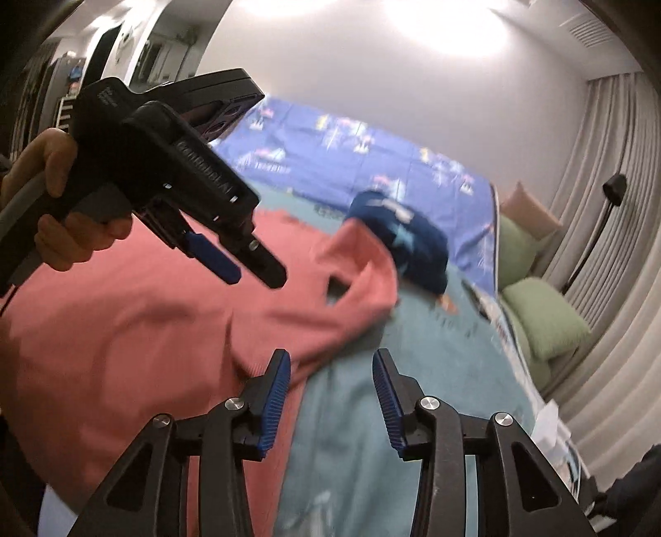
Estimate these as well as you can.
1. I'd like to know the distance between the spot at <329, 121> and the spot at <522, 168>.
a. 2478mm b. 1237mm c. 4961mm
b.
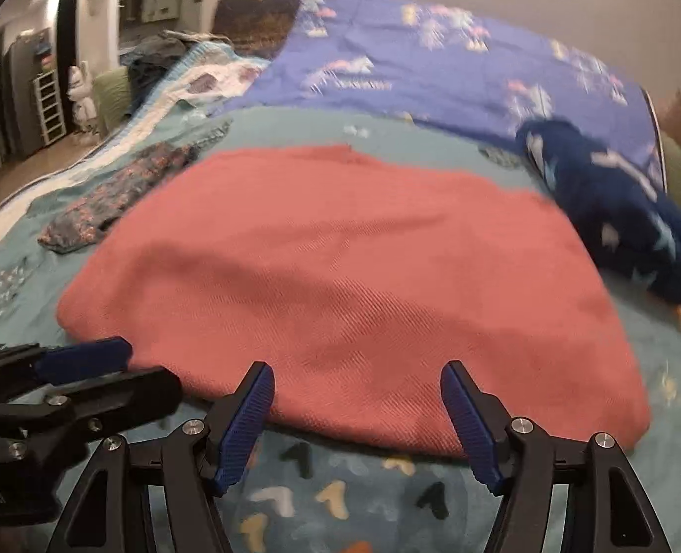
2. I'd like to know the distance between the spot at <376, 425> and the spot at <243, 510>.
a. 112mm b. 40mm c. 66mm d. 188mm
c.
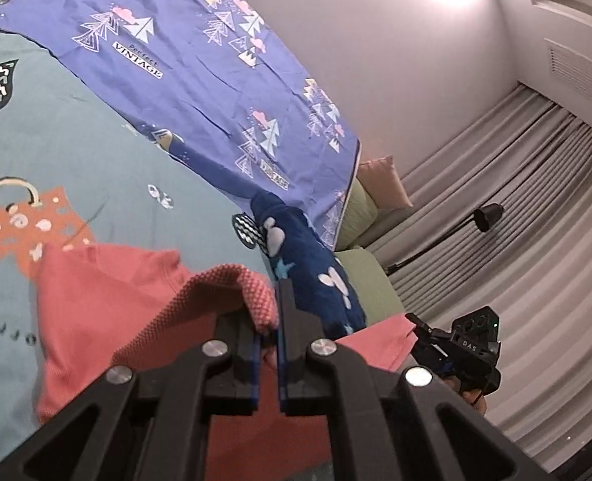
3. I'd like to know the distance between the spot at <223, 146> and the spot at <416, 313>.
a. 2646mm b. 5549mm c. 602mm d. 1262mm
d.
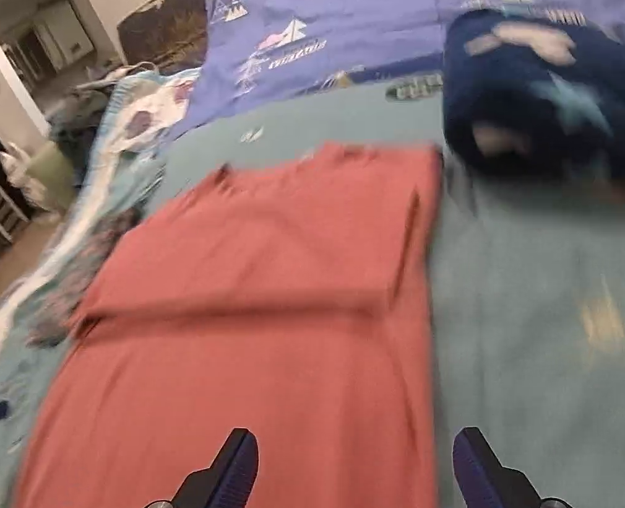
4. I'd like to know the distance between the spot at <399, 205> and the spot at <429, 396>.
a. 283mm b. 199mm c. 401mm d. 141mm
d.
